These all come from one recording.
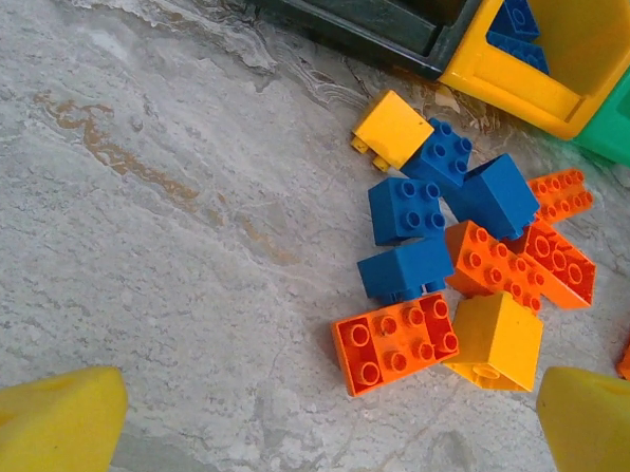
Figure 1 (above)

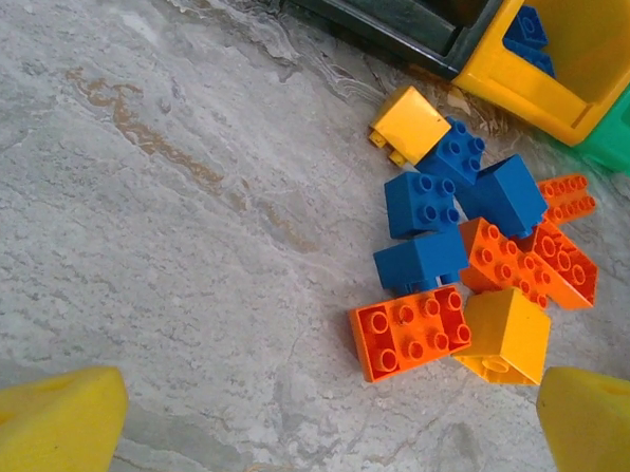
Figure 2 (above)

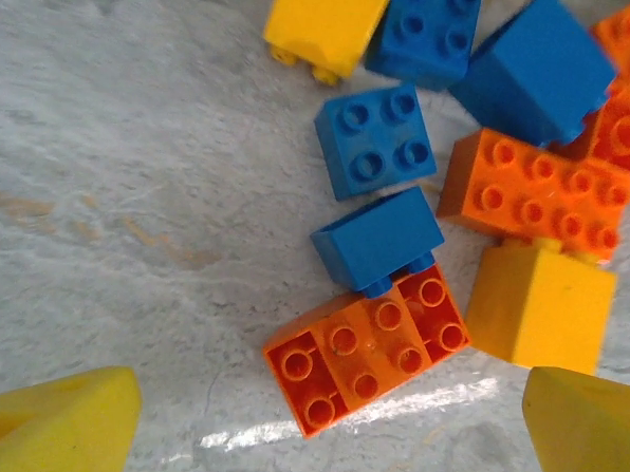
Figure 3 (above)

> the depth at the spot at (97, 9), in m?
0.137
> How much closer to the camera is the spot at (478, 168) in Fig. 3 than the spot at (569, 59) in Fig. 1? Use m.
0.145
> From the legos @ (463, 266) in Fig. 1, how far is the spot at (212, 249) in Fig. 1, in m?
0.128
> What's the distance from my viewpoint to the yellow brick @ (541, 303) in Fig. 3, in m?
0.130
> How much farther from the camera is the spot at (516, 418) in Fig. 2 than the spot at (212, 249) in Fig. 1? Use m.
0.053
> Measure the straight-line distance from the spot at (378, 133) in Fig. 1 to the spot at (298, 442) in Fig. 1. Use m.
0.150
